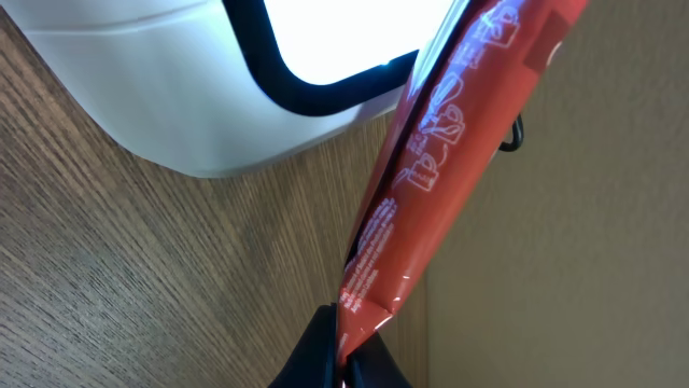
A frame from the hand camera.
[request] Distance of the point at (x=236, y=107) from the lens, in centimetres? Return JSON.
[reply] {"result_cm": 6.7}
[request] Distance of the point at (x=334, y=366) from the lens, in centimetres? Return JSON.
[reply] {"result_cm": 6.6}
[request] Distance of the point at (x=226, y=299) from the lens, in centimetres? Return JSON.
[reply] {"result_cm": 17.0}
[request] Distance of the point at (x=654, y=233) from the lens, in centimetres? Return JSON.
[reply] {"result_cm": 17.0}
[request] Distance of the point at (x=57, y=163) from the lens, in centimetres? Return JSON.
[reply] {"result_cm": 10.1}
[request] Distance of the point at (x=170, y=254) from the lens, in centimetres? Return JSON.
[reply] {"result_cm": 13.9}
